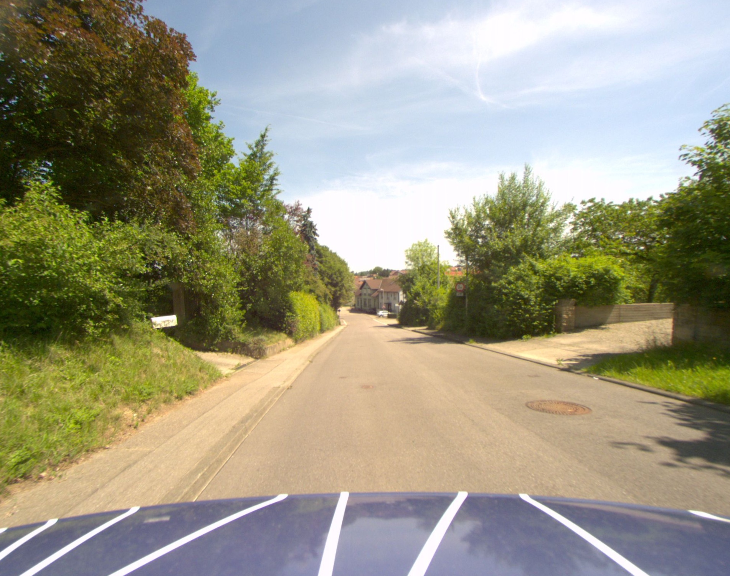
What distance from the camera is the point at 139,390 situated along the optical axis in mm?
5017

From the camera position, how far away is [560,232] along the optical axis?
18350 mm

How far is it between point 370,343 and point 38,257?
16.1 m

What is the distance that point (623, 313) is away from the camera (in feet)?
48.2

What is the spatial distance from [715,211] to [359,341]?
53.5 feet

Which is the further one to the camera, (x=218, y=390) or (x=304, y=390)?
(x=304, y=390)

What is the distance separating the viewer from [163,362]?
6.45 m

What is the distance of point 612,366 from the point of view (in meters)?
8.12

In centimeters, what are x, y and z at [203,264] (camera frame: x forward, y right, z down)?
(1008, -477, -66)

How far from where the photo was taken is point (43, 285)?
4589 mm

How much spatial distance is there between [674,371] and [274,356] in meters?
11.0

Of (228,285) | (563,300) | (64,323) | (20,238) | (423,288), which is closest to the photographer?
(20,238)

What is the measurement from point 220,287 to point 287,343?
4748mm

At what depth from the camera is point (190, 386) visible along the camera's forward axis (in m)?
6.18

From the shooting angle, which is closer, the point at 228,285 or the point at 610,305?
the point at 228,285

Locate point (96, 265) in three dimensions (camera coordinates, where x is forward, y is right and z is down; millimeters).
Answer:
(5214, -4162, -348)

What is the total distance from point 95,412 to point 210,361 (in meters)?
6.25

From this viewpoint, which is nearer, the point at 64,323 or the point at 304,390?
the point at 64,323

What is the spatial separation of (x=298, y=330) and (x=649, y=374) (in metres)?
13.7

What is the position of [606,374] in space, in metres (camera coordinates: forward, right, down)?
(7.76, 5.21, 1.91)

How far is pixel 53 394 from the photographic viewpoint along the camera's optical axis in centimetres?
400

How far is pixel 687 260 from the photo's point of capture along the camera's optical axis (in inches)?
330

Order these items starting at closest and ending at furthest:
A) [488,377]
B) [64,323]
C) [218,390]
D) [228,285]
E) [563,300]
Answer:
[64,323] < [218,390] < [488,377] < [228,285] < [563,300]
